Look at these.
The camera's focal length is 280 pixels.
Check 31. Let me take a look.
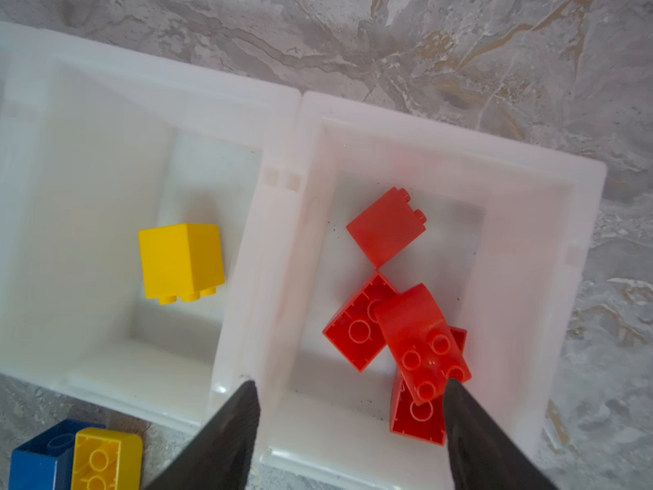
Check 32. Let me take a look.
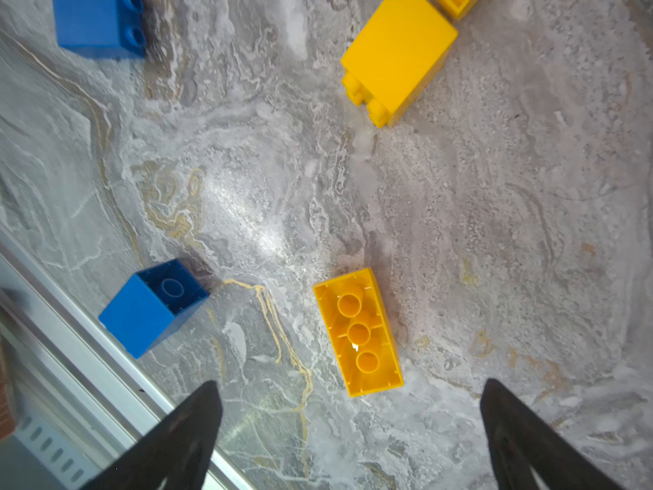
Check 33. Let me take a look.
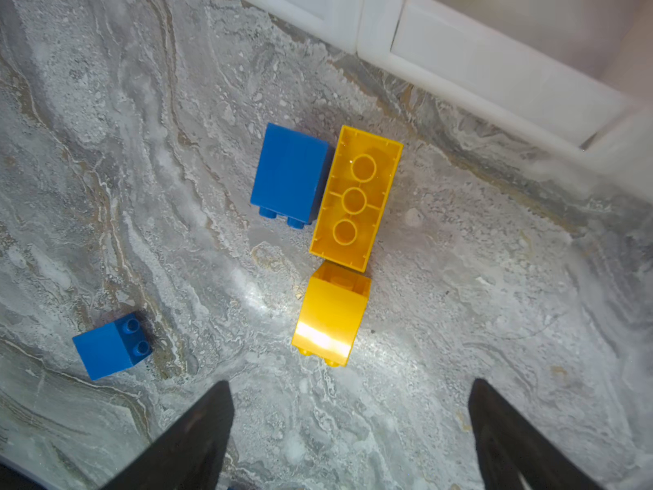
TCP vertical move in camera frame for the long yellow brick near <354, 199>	up
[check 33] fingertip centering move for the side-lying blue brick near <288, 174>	29 mm to the left / 55 mm up
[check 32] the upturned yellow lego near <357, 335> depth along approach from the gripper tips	52 mm
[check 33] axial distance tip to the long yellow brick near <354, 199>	76 mm
